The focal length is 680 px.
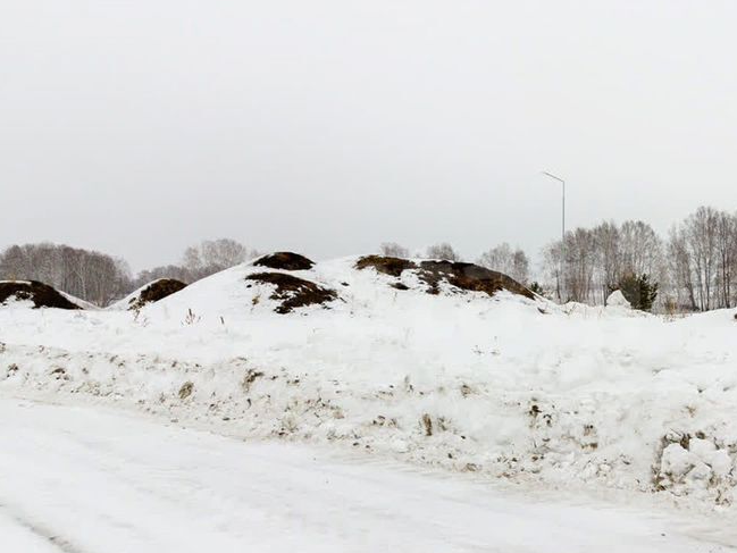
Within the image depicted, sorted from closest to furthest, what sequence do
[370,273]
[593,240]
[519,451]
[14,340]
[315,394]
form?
[519,451]
[315,394]
[14,340]
[370,273]
[593,240]

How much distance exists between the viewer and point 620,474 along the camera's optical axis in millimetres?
5840

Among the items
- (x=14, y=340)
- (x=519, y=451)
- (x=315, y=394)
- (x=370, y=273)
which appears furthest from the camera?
(x=370, y=273)

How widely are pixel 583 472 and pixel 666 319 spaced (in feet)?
48.2

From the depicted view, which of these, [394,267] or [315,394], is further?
[394,267]

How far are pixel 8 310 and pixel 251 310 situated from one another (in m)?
12.6

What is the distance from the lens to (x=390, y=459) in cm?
699

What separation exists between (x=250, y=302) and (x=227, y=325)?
17747 millimetres

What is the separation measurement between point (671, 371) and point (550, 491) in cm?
267

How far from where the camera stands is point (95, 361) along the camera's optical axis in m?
12.4

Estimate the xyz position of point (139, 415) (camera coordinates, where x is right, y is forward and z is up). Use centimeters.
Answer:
(-297, 975, -185)

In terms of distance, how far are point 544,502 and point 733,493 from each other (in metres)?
1.53

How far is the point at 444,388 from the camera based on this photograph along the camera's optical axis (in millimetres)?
7746

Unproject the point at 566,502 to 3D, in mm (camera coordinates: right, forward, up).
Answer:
(1618, 5346, -1850)

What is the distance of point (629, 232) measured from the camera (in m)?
73.2

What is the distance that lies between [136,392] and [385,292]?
26422mm

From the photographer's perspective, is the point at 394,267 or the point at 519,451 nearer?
the point at 519,451

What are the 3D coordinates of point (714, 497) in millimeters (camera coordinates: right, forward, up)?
(2806, 5113, -1809)

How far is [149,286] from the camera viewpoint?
141 ft

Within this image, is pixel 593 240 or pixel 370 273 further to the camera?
pixel 593 240

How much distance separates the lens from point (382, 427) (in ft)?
25.5

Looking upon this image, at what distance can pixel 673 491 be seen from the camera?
17.7 feet

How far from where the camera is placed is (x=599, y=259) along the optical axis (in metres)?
73.5
